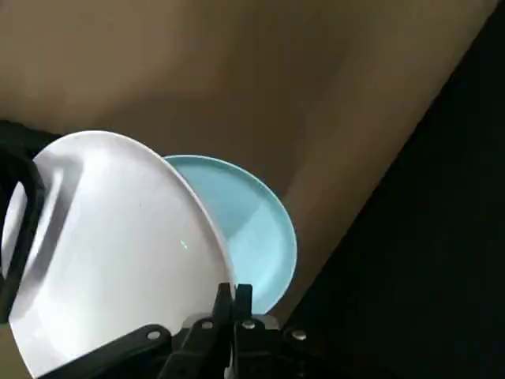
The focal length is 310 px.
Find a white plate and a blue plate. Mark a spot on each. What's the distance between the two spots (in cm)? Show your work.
White plate: at (129, 254), depth ≈ 18.5 cm
Blue plate: at (253, 220), depth ≈ 32.5 cm
Gap in the image plane ≈ 7.6 cm
Depth gap = 32.5 − 18.5 = 14.0 cm
Total distance = √(gap in the image plane² + depth gap²) = √(7.6² + 14.0²) = 15.9 cm
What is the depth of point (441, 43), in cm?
48.0
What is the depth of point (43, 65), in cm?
19.8
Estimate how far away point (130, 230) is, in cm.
18.2
